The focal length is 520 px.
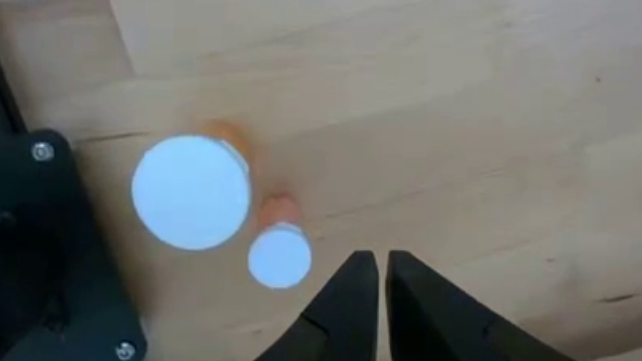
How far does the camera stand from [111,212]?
272mm

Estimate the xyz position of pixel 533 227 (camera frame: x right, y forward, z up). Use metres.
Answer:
(0.120, 0.291, -0.026)

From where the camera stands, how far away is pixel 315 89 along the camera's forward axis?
263mm

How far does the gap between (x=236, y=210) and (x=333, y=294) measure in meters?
0.125

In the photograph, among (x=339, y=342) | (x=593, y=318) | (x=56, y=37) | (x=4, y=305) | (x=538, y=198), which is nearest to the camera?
(x=339, y=342)

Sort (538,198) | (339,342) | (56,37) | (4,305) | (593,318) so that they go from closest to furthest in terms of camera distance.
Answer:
(339,342) < (4,305) < (56,37) < (538,198) < (593,318)

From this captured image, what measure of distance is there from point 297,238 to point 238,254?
0.076 m

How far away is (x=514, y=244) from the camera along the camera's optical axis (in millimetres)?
292

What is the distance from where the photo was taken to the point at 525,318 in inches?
12.02

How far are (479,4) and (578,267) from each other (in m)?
0.161

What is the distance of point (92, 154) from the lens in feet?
0.864

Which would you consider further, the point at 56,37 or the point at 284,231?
the point at 56,37

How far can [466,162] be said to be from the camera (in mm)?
278

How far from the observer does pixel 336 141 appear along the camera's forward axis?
27.0 centimetres

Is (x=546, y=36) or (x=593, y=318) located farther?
(x=593, y=318)

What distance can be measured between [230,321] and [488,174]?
0.165 m

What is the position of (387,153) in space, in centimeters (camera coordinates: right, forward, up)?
(3.5, 27.4, 1.4)

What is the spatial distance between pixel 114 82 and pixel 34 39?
0.041 meters

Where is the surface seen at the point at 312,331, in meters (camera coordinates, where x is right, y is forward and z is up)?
(-0.001, 0.069, -0.020)

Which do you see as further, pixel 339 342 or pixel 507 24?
pixel 507 24

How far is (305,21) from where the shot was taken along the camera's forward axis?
25.4 cm

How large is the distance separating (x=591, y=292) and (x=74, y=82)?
30.7 cm

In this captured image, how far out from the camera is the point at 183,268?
28.2 cm
